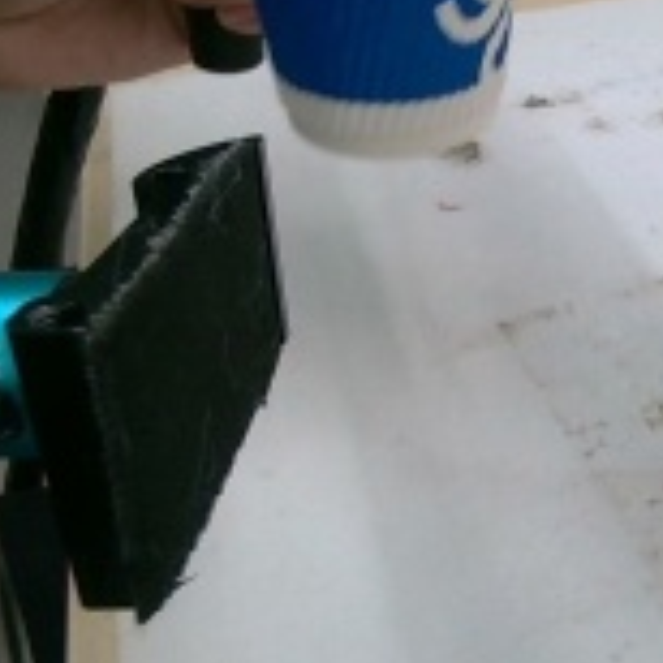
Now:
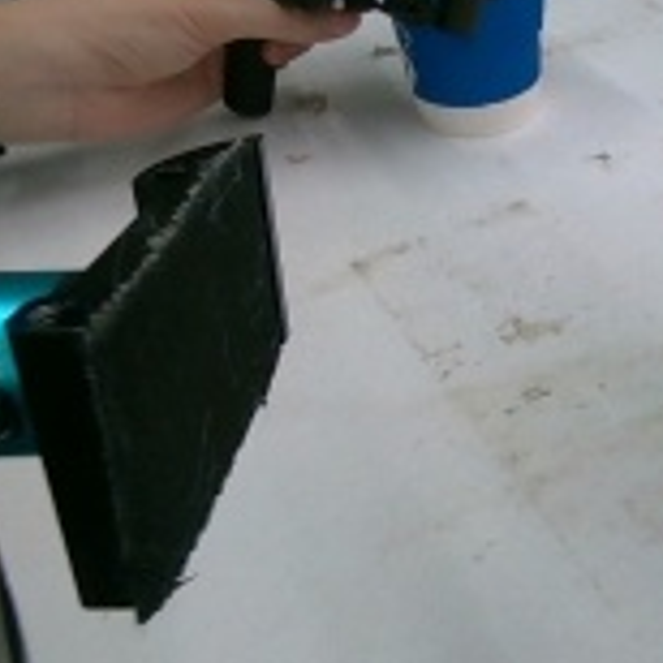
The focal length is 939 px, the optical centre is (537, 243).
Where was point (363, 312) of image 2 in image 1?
[508, 376]
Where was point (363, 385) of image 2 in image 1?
[506, 455]
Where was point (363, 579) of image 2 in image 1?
out of view
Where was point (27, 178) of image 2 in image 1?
hidden
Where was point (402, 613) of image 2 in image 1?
out of view
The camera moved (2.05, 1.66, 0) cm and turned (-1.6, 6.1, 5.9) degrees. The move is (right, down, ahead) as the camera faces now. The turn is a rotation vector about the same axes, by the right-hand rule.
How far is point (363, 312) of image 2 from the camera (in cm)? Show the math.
In image 1: (508, 376)
Lens distortion: small
Corrected for the turn = (508, 376) rotated by (1.6, -6.1, -5.9) degrees = (420, 358)
Shift in x = 420 - 363 = 57 px
Pixels from centre = 420 - 537 = -117 px
Depth = (focal length · move right - pixels from centre · move ahead) / shift = (939 · 2.05 - (-117) · 0) / 57 = (1924.95 - 0) / 57 = 1924.95 / 57 = 33.8 cm
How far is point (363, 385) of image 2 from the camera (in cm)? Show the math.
In image 1: (506, 455)
Lens distortion: small
Corrected for the turn = (506, 455) rotated by (1.6, -6.1, -5.9) degrees = (427, 436)
Shift in x = 427 - 363 = 64 px
Pixels from centre = 427 - 537 = -110 px
Depth = (focal length · move right - pixels from centre · move ahead) / shift = (939 · 2.05 - (-110) · 0) / 64 = (1924.95 - 0) / 64 = 1924.95 / 64 = 30.1 cm
